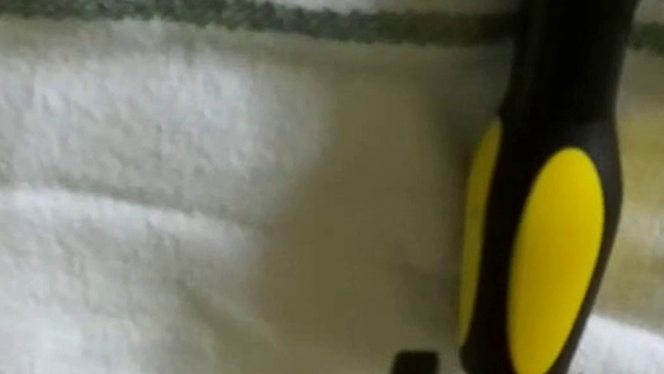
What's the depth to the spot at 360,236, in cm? 19.1
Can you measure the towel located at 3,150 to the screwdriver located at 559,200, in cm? 9.9
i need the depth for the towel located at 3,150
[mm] 179
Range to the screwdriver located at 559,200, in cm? 16.6
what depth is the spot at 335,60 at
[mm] 170
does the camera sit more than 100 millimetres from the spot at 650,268 Yes
